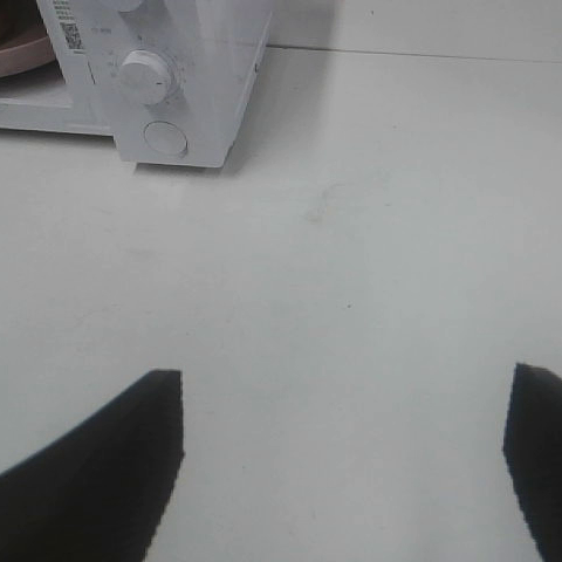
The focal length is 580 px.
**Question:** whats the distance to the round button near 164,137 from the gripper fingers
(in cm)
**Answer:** Close to 43.3 cm.

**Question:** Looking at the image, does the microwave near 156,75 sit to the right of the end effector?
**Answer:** no

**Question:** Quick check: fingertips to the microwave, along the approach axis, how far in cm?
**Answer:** About 36.1 cm, forward only.

